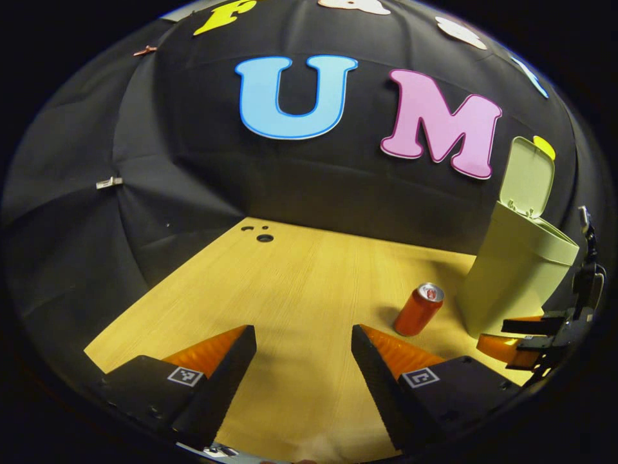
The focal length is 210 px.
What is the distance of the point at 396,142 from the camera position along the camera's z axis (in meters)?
0.469

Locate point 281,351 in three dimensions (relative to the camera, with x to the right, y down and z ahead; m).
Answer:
(-0.043, 0.221, 0.282)

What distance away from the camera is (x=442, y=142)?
0.428 meters

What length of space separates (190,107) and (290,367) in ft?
2.672

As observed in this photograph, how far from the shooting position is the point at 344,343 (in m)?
0.308

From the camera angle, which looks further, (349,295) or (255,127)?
(255,127)

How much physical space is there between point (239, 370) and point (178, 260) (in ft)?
2.408

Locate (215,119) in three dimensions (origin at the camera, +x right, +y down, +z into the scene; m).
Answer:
(-0.283, -0.397, 0.500)

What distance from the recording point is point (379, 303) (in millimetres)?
413

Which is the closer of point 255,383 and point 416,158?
point 255,383

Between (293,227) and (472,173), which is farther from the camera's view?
(293,227)

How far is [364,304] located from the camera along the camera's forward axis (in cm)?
40.8

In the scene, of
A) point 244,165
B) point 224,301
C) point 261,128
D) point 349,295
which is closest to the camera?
point 224,301

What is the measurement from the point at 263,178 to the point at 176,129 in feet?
1.270

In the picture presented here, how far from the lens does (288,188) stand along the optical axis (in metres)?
0.626

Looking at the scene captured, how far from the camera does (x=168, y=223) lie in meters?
0.624

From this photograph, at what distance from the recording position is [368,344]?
11.3 centimetres

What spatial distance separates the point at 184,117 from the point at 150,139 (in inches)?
5.76

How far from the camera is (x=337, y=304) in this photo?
0.404 m

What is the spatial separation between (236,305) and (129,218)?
53.3 cm

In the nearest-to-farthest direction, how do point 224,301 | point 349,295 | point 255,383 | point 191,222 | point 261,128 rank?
point 255,383
point 224,301
point 349,295
point 261,128
point 191,222

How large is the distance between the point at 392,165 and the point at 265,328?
0.542 meters

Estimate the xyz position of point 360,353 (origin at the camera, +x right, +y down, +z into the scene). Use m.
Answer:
(0.038, 0.097, 0.120)
